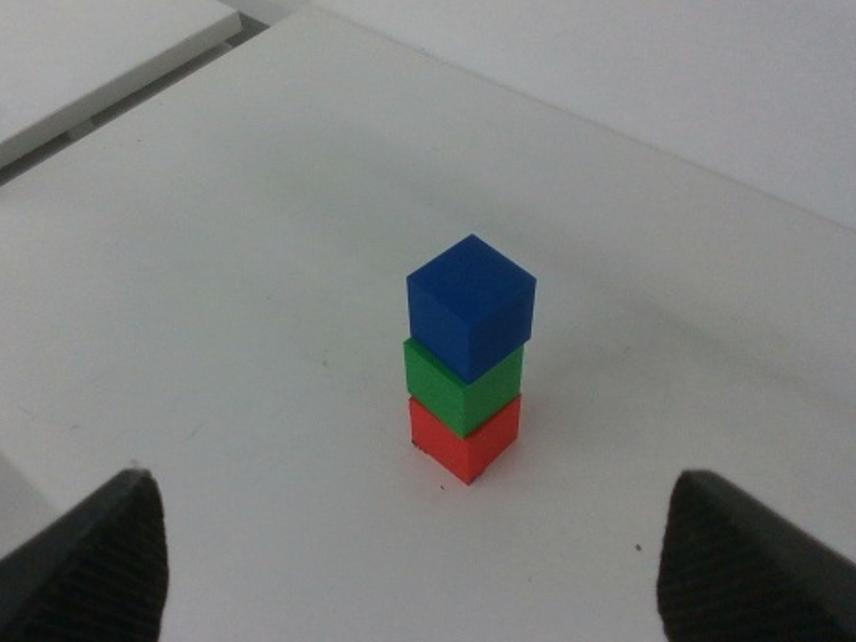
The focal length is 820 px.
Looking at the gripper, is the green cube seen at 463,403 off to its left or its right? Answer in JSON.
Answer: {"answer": "right"}
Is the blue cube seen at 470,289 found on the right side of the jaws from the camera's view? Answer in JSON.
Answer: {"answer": true}
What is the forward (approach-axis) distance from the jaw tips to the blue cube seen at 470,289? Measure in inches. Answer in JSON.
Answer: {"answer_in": 12.3}
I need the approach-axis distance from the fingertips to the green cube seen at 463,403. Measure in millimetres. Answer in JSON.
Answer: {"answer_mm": 318}
